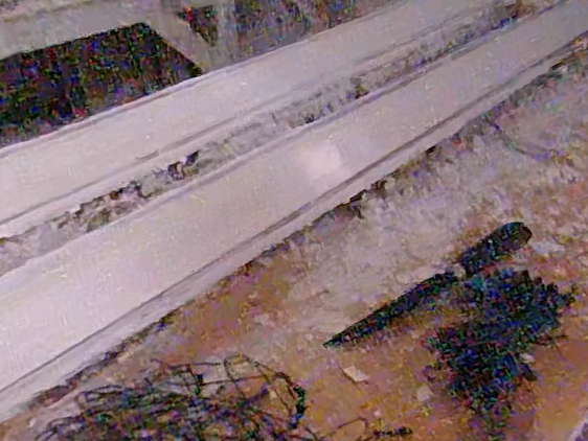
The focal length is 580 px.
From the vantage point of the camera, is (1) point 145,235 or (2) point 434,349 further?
(1) point 145,235

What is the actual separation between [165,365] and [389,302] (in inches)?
8.28

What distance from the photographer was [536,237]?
2.041 feet

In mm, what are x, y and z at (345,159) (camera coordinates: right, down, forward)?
(60, -71, 681)

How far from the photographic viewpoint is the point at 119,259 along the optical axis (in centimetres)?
53.6

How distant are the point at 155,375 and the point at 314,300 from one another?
0.16 meters

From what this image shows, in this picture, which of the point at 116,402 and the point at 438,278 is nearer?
the point at 116,402

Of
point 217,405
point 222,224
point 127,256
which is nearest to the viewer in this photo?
point 217,405

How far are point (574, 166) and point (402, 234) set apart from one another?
0.29 metres

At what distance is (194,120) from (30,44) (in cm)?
78.4

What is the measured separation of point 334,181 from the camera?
673 mm

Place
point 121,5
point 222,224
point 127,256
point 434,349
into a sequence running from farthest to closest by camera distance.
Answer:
point 121,5, point 222,224, point 127,256, point 434,349

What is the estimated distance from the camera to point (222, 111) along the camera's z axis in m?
0.78

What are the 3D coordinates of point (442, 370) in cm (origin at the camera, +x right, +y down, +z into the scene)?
(12.0, 12.1, 47.3)

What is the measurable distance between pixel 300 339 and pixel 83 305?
189 millimetres

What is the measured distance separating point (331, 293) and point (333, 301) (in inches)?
0.45

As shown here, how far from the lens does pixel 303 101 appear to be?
80.9 cm

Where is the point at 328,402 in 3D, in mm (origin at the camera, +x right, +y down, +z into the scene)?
(26, 141, 450)

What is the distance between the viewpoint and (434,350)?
48.9cm

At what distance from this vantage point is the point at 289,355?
49.5 cm

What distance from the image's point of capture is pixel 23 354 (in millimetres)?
463

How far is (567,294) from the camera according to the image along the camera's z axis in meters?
0.51

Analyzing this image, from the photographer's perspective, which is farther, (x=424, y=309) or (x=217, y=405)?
(x=424, y=309)
